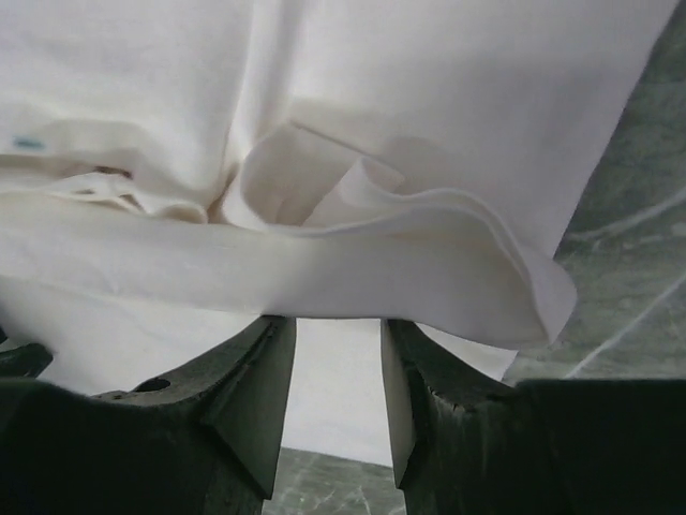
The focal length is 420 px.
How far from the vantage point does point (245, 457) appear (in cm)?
8.4

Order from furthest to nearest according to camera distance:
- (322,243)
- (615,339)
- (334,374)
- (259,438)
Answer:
(334,374)
(615,339)
(322,243)
(259,438)

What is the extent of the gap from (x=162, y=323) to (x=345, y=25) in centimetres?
14.9

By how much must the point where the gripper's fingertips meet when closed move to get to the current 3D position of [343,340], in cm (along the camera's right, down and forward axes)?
(0.2, 1.9, 3.6)

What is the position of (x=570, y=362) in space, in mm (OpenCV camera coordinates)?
(93, 45, 178)

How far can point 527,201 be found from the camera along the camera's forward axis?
0.444 ft

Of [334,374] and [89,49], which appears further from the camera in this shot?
[334,374]

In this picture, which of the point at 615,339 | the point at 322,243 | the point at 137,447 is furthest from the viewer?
the point at 615,339

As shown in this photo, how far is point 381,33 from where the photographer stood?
110 millimetres

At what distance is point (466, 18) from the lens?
0.107 meters

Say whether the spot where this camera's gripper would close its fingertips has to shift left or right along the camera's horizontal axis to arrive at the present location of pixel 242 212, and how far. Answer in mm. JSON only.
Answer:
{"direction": "left", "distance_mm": 28}

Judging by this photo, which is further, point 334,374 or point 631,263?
point 334,374

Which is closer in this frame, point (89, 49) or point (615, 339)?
point (89, 49)

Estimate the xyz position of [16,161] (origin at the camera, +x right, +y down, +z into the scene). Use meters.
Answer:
(-0.104, -0.029, 0.129)

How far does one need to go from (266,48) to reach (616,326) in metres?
0.157

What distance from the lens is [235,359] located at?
90mm

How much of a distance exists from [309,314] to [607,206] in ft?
0.324

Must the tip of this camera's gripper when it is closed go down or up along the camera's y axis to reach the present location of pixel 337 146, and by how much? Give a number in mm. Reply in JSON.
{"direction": "up", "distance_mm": 52}

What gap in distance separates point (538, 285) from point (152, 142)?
120 millimetres

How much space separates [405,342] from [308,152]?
0.066m

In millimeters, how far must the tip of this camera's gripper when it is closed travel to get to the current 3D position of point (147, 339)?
108

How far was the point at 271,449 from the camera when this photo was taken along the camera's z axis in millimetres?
108

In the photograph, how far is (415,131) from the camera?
0.423 feet

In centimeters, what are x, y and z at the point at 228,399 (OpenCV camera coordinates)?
(-2.1, 2.5, 7.2)

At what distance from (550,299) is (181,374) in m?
0.100

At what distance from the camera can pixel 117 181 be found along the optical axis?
0.127 meters

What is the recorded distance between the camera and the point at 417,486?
0.068 meters
